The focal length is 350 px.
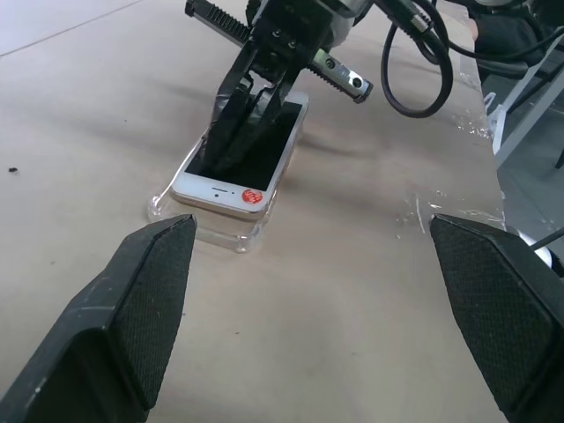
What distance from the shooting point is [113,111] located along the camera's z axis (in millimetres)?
221

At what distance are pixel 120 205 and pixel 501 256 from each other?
0.535 feet

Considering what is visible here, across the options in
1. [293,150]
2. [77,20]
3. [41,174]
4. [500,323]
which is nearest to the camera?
[500,323]

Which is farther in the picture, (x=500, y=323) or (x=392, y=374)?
(x=392, y=374)

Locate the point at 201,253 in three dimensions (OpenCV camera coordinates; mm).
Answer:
(-38, 19, 165)

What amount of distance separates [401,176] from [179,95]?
164 millimetres

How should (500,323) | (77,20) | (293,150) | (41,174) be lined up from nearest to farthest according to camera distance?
(500,323)
(41,174)
(293,150)
(77,20)

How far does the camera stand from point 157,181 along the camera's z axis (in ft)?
0.616

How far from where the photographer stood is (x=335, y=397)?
13.1cm

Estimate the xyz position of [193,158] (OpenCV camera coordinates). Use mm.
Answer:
(-51, -32, 201)

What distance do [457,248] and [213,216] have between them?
0.411 ft

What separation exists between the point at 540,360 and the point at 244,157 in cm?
17.1

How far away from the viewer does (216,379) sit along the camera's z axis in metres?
0.128

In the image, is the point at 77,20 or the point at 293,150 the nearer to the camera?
the point at 293,150

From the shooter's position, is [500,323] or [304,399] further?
[304,399]

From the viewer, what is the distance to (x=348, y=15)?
18.9cm

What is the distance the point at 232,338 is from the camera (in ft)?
0.460

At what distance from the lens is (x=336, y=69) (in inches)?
7.87

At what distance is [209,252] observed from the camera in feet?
0.546

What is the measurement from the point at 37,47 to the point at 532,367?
1.136ft

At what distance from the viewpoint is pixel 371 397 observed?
0.133 m

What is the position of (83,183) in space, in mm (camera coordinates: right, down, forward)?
(-103, -15, 178)

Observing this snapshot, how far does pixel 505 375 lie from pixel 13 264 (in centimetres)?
17.2
